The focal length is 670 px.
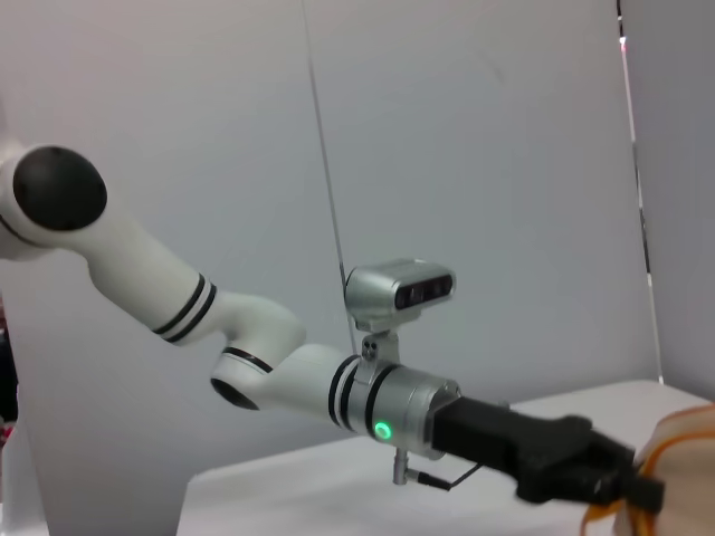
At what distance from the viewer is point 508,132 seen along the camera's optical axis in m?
0.89

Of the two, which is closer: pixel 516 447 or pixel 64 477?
pixel 516 447

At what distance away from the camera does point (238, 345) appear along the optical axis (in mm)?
587

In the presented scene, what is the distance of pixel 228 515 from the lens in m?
0.67

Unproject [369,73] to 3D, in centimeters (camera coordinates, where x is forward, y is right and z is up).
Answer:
(84.9, 0.5, 24.6)

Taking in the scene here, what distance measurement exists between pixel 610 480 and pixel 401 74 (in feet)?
1.92

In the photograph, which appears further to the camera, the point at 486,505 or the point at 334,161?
the point at 334,161

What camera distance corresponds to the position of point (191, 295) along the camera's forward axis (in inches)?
22.24

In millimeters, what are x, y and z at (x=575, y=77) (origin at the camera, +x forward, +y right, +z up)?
(896, 277, 253)

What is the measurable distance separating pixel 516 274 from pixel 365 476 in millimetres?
349

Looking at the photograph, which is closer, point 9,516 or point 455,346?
point 455,346

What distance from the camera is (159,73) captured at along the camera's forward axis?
0.80m

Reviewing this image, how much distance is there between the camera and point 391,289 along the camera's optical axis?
0.49 metres

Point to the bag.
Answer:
(684,446)

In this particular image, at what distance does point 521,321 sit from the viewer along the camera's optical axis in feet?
2.99

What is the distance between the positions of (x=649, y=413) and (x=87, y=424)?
65.7cm

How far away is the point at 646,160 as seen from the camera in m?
0.90

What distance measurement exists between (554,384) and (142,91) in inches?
25.43
